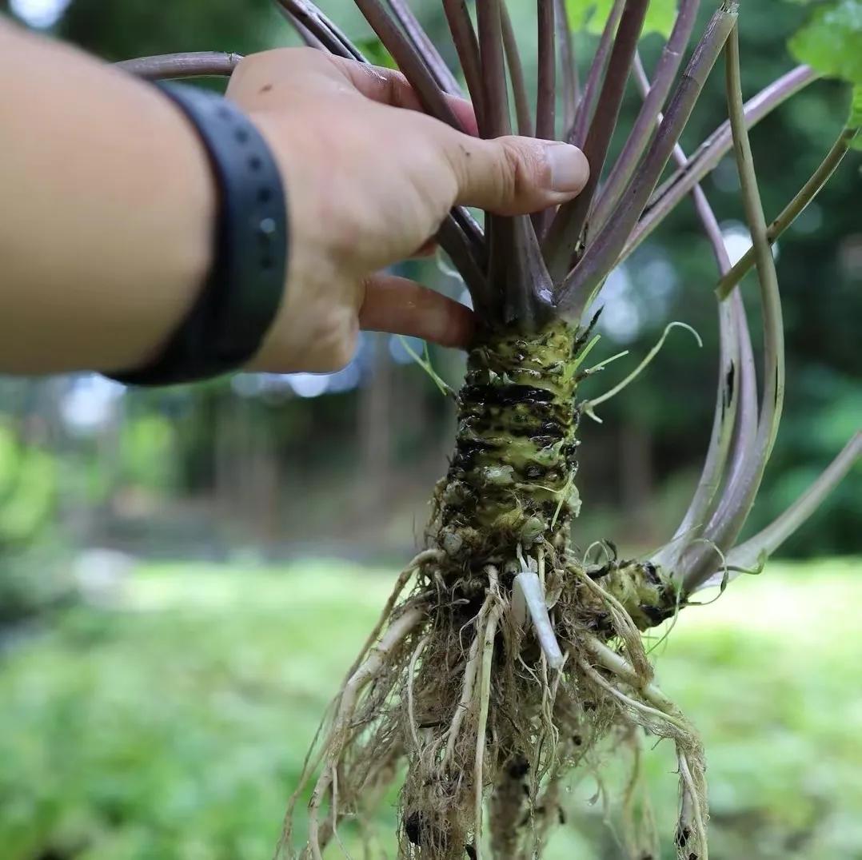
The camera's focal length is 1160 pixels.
The black watch strap is at a depth of 27 centimeters.
